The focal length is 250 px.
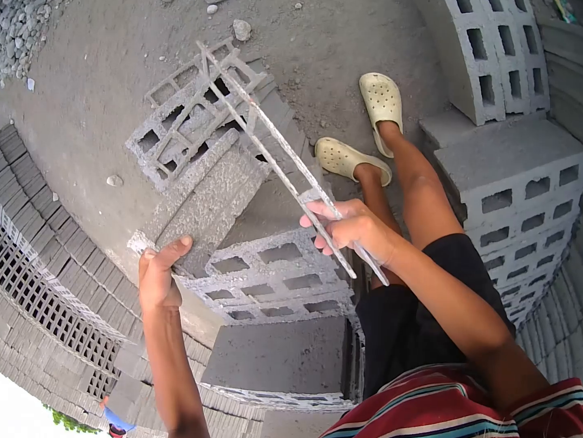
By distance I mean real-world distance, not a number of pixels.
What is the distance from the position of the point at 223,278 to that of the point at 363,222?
0.39 metres

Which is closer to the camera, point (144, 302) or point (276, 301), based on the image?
point (144, 302)

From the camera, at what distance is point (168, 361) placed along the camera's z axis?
0.25m

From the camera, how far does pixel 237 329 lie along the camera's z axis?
678 millimetres

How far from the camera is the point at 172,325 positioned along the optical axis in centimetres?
26.3

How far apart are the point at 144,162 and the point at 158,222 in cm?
46.2

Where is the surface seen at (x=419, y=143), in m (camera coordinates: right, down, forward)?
(0.431, -0.257, 0.735)

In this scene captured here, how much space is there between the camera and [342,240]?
24.8 cm

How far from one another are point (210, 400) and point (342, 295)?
117.64 inches

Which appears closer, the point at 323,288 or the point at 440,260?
the point at 440,260

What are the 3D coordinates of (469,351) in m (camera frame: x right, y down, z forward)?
(0.227, 0.162, 0.221)

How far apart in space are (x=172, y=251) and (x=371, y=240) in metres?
0.22

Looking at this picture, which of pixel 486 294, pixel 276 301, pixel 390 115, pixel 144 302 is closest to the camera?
pixel 144 302

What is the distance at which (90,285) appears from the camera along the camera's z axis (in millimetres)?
1433

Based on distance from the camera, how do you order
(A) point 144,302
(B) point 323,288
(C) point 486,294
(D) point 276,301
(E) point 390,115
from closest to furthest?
(A) point 144,302
(C) point 486,294
(B) point 323,288
(D) point 276,301
(E) point 390,115

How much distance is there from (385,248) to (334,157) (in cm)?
56.8

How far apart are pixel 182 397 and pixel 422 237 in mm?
423

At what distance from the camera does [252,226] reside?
47.1cm

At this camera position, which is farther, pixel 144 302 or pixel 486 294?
pixel 486 294

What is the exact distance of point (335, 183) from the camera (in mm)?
901

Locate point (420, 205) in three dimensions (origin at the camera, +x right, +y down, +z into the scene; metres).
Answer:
(0.211, -0.024, 0.369)

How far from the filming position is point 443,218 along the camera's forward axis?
34.6cm

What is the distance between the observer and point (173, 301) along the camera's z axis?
0.889 ft
